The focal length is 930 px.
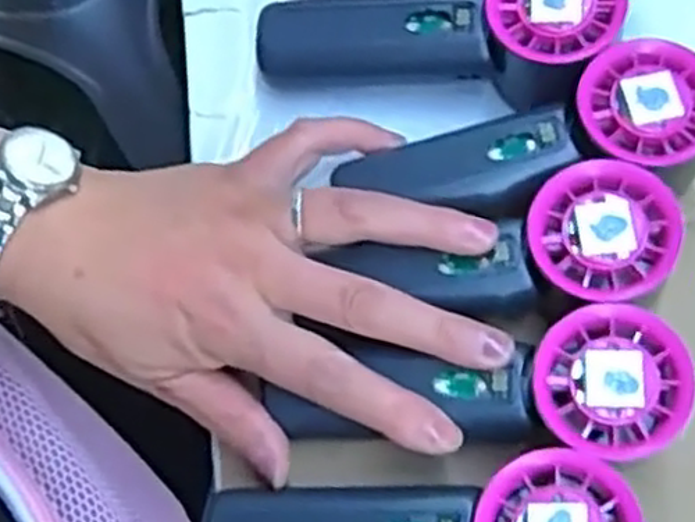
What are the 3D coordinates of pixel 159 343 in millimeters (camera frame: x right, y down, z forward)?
(-69, 31, 353)

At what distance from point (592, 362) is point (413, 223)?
0.085 meters

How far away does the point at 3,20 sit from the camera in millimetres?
832

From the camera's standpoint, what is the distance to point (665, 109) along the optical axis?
0.358 meters

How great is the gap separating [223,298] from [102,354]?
56 millimetres

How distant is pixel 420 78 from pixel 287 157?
0.078m

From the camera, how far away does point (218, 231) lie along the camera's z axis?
0.356 metres

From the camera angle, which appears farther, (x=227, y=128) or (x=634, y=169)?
(x=227, y=128)

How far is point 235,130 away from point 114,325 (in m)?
0.122

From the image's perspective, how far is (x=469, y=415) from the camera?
1.113 feet

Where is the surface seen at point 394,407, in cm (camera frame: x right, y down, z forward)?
(1.7, 5.2, 33.3)

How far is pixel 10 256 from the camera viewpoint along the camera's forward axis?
35.9 centimetres

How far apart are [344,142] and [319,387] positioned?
0.347 feet

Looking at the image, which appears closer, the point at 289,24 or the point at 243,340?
the point at 243,340

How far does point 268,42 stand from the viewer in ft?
1.369

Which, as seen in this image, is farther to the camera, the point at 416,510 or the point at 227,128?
the point at 227,128

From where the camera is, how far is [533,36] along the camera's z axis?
1.247ft

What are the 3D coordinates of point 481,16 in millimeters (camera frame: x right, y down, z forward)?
(57, -102, 394)

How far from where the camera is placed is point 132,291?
1.153 ft

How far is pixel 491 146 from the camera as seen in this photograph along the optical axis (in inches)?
14.90

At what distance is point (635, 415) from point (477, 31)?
0.568ft
